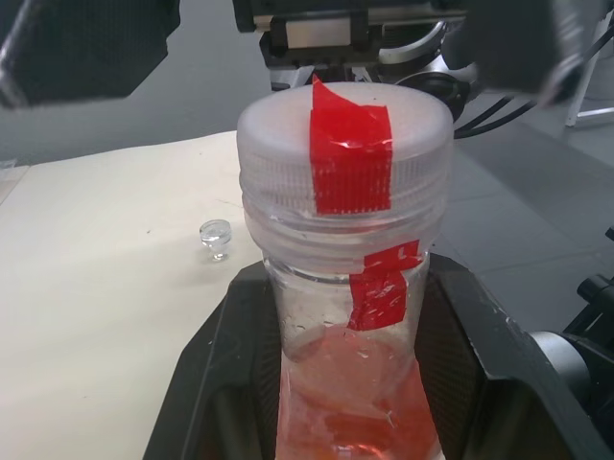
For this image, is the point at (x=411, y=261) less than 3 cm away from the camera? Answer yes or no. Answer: No.
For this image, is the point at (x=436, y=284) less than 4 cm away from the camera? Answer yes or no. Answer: No.
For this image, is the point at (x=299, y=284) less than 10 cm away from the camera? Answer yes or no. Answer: Yes.
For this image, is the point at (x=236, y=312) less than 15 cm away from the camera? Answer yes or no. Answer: Yes.
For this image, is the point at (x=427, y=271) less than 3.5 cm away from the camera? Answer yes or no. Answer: No.
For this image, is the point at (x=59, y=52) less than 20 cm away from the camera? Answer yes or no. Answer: Yes.
